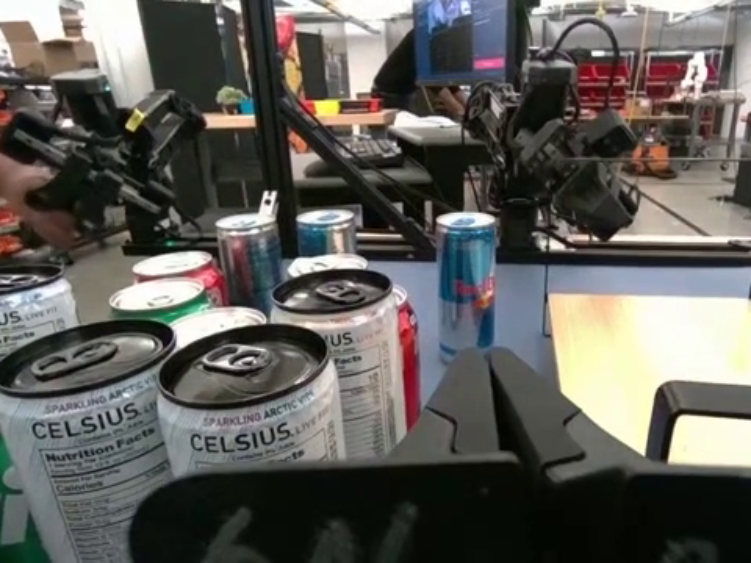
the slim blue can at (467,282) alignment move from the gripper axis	Right: 1 cm / down: 10 cm.
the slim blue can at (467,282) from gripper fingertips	34 cm.
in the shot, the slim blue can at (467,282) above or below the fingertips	Above.
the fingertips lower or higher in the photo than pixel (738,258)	Lower.
